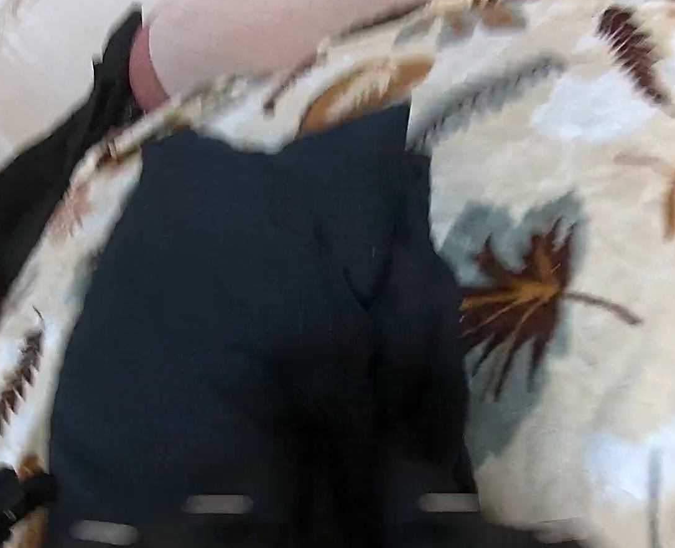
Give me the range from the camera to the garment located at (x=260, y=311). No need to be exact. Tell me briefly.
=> About 0.17 meters from the camera.
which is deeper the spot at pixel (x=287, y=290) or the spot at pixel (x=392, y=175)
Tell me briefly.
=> The spot at pixel (x=392, y=175) is farther.
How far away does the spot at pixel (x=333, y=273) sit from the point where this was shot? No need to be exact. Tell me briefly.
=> 0.17 meters from the camera.
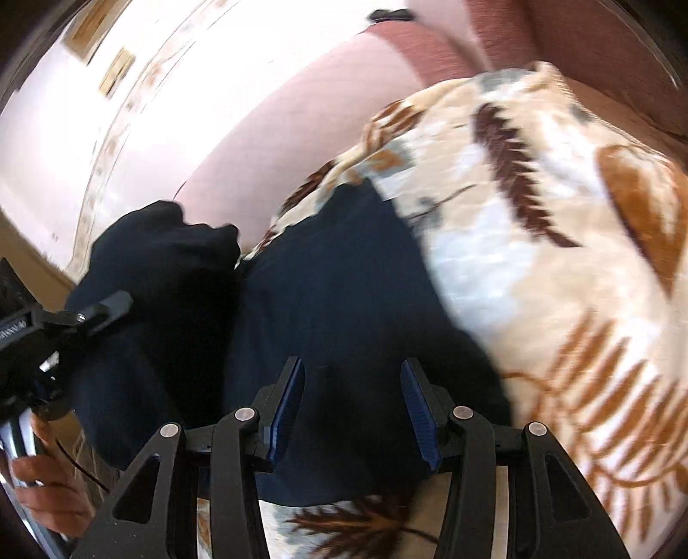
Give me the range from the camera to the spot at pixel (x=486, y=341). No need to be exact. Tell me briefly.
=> About 0.13 meters from the camera.
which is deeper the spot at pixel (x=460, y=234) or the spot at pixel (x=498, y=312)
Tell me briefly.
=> The spot at pixel (x=460, y=234) is farther.
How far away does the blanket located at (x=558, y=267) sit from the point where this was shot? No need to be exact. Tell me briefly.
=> 0.12 meters from the camera.
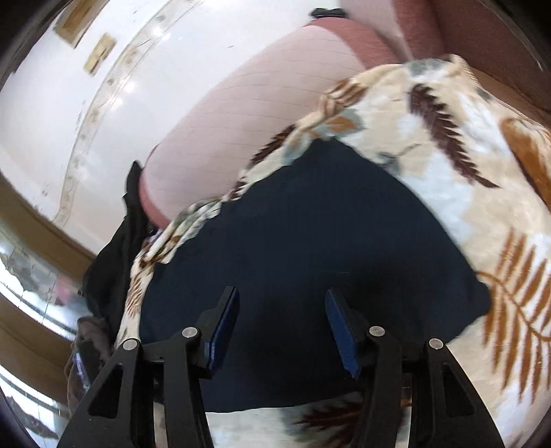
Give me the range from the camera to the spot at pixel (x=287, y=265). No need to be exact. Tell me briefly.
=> About 0.17 meters from the camera.
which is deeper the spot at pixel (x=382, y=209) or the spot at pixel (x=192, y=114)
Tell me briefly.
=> The spot at pixel (x=192, y=114) is farther.
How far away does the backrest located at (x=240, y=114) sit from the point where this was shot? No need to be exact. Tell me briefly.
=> 0.35 meters from the camera.
